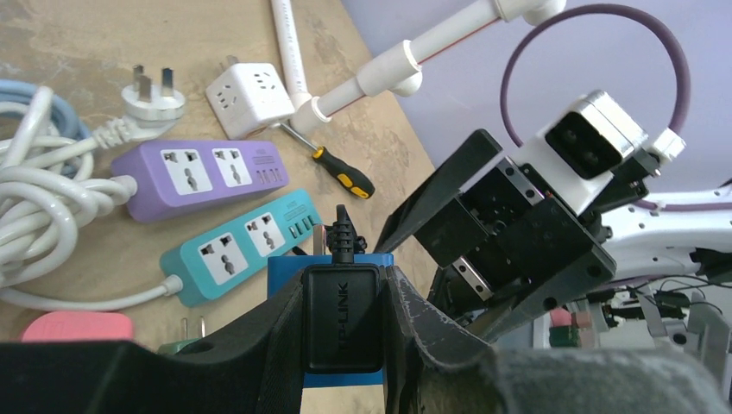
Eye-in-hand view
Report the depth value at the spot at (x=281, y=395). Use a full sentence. The spot at (x=281, y=395) is at a depth of 8.8 centimeters.
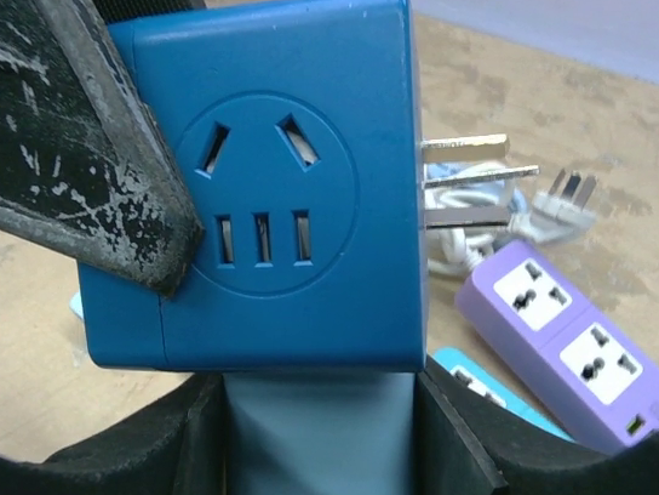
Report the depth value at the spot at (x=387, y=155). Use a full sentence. The spot at (x=387, y=155) is at a depth of 8.1 centimeters.
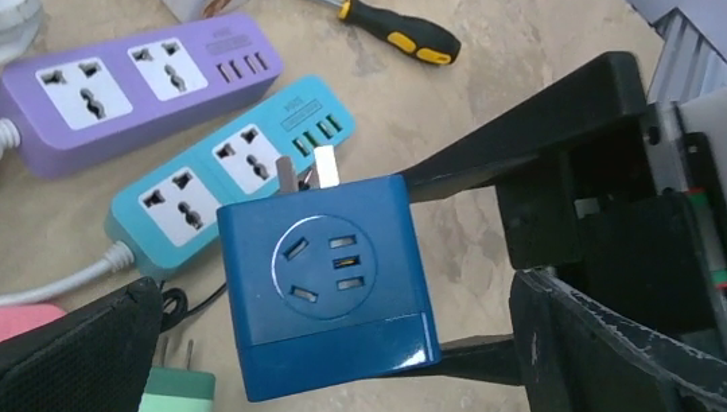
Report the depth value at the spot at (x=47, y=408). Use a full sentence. The spot at (x=47, y=408) is at a depth of 9.2 centimeters.
